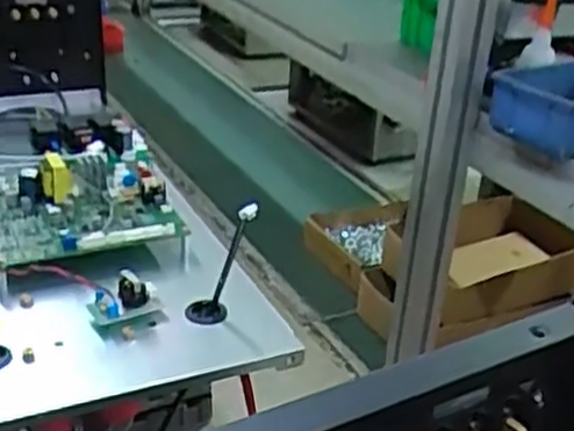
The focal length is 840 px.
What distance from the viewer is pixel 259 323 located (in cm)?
60.5

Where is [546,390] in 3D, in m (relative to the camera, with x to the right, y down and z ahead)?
(0.117, 0.079, 0.371)

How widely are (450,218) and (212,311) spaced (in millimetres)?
376

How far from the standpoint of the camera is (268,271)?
1358mm

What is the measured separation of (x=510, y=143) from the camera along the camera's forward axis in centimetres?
80.7

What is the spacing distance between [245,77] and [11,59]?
188.3 centimetres

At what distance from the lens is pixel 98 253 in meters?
0.653

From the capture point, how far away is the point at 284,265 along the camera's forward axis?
1597mm

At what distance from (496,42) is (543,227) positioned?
56.1cm

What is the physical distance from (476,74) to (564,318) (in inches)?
21.13

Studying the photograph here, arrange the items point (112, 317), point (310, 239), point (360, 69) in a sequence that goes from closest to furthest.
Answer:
point (112, 317) < point (360, 69) < point (310, 239)

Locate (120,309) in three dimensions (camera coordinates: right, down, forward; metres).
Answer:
(-0.120, 0.068, 0.607)

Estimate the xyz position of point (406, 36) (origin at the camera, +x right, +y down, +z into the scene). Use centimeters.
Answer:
(15.5, -23.3, 110.2)

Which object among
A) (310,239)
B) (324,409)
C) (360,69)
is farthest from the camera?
(310,239)

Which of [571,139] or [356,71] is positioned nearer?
[571,139]

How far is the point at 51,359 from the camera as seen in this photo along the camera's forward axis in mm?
594

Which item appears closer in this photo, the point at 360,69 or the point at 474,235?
the point at 360,69

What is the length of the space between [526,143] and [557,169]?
0.039 m

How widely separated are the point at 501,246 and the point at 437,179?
18.29 inches

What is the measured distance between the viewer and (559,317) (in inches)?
13.55

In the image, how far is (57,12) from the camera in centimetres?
97.9

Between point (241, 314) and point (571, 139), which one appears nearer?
point (241, 314)

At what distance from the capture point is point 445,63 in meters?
0.841
